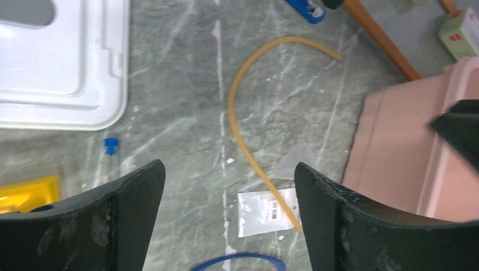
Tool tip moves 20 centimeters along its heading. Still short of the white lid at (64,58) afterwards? no
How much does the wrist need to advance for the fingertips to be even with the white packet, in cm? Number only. 4.9
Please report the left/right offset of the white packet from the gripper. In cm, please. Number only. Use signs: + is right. 3.7
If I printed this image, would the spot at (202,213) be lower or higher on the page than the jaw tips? lower
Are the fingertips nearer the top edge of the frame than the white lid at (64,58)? no
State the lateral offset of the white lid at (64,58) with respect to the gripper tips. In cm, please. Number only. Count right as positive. -16.1
